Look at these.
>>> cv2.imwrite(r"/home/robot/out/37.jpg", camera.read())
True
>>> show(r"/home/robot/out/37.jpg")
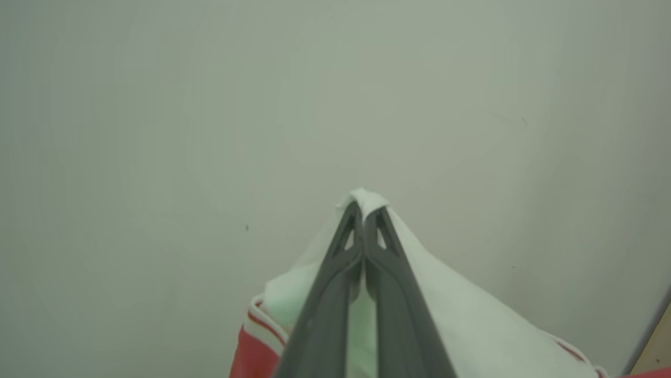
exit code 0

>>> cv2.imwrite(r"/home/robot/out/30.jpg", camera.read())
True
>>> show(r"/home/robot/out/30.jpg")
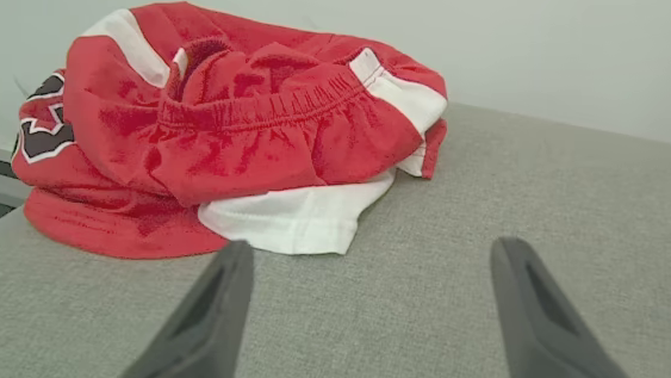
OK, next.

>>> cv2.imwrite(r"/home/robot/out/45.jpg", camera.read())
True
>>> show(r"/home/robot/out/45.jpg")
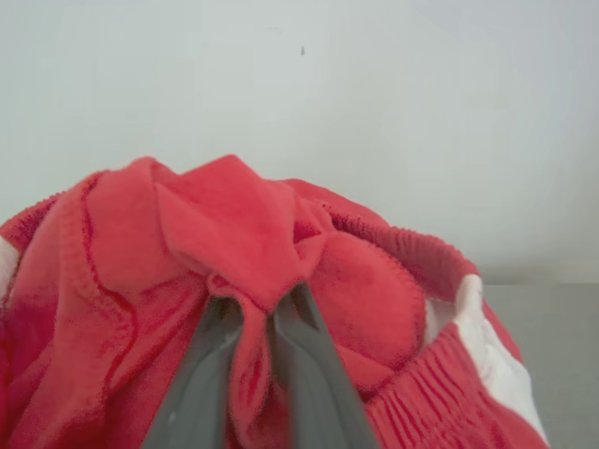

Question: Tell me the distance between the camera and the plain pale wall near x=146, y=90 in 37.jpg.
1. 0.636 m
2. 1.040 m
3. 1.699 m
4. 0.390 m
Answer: 4

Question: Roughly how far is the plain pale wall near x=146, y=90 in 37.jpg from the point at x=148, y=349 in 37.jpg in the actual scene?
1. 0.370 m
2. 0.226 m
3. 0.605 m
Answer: 1

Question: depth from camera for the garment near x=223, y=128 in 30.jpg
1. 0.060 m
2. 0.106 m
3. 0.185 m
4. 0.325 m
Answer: 4

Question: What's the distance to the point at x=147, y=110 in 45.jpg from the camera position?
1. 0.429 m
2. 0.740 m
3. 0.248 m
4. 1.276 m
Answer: 1

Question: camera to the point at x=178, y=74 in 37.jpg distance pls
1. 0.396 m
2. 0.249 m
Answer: 1

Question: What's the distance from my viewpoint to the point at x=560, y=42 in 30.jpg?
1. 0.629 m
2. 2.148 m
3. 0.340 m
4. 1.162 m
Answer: 1

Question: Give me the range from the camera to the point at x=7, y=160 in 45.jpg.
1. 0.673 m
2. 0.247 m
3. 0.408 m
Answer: 3

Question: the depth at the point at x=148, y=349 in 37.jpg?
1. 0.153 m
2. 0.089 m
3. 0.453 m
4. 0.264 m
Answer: 3

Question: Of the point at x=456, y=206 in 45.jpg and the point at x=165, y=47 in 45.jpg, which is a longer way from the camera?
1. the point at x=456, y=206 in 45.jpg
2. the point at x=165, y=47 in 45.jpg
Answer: 1

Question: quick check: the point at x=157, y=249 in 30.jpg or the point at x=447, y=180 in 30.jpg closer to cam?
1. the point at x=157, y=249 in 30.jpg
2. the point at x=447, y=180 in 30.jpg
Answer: 1

